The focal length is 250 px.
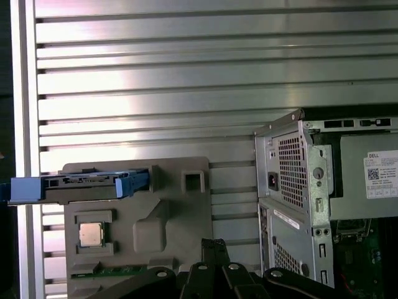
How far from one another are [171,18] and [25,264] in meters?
0.434

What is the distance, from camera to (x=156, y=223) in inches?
8.99

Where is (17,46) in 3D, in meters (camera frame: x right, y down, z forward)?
(-0.279, -0.162, 0.374)

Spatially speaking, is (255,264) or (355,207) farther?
(255,264)

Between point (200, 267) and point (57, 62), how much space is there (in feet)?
1.282

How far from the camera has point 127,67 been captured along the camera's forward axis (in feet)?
1.236

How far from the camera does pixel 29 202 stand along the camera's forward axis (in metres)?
0.212

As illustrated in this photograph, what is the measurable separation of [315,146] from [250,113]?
183 mm

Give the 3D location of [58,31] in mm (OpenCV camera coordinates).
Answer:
(-217, -186, 376)

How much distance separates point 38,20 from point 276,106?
39.4 centimetres

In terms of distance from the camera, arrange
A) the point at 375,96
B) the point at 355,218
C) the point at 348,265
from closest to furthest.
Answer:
the point at 355,218, the point at 348,265, the point at 375,96

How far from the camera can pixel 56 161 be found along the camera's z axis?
0.369 metres

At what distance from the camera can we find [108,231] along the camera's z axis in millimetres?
360

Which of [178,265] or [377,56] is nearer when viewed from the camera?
[178,265]

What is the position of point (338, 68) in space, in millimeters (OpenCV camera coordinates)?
(222, -134, 388)

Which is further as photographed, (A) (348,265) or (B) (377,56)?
(B) (377,56)

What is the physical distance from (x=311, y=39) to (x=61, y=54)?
39.2cm

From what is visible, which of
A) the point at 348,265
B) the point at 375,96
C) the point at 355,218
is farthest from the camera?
the point at 375,96

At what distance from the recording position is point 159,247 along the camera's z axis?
226mm

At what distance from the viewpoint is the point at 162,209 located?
308 millimetres

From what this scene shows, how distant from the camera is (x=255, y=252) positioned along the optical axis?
0.372 meters

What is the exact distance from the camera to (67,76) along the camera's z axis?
1.228 ft

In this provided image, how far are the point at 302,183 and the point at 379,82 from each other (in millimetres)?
277
